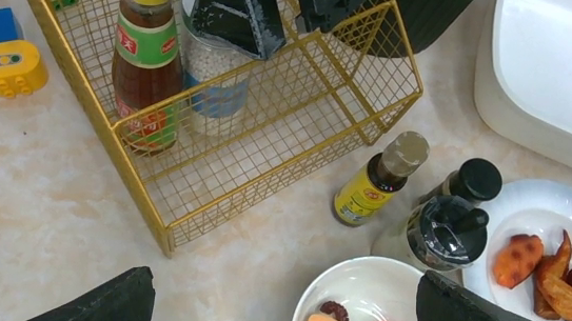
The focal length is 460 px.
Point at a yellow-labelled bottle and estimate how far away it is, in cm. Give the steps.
Location: (367, 192)
Edges: (366, 164), (395, 193)
Size in the image = sqrt((395 - 366)**2 + (193 - 164)**2) = 41 px
Physical size ~ 3.5 cm
Depth = focal length * physical size / size in the image = 460 * 3.5 / 41 = 39.3 cm
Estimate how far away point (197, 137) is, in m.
0.47
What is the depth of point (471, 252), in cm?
37.5
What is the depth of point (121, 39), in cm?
29.4
